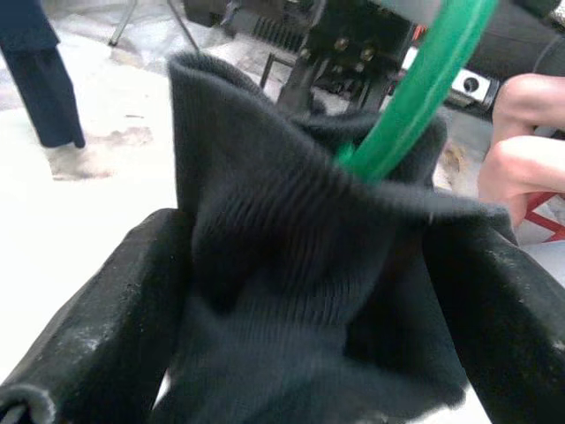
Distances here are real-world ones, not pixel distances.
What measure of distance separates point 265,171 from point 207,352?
3.9cm

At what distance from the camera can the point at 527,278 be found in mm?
63

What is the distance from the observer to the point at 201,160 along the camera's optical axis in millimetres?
80

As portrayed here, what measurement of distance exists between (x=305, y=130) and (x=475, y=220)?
1.76 inches

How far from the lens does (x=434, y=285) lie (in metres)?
0.089

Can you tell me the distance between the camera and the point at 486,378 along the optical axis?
0.224 feet

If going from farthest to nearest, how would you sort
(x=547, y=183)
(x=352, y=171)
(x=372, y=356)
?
(x=547, y=183) → (x=372, y=356) → (x=352, y=171)

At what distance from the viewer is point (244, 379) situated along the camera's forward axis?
66 millimetres

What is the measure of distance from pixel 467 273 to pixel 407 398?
1.13 inches

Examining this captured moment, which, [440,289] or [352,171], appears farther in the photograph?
[440,289]

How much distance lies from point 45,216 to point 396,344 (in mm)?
1051

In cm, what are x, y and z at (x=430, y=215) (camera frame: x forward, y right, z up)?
(7.6, 3.0, -0.1)

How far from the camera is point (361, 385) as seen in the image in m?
0.070

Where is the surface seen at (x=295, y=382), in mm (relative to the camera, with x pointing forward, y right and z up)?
(66, 1, -31)

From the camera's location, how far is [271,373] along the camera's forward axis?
66 millimetres

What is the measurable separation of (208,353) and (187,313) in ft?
0.037

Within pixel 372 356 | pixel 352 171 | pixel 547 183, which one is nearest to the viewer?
pixel 352 171

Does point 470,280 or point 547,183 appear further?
point 547,183

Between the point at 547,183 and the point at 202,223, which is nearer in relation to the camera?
the point at 202,223

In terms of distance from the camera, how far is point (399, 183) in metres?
0.070

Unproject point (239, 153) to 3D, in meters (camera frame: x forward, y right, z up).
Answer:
(0.071, -0.009, 0.012)

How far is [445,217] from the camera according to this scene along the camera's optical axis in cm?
8.1
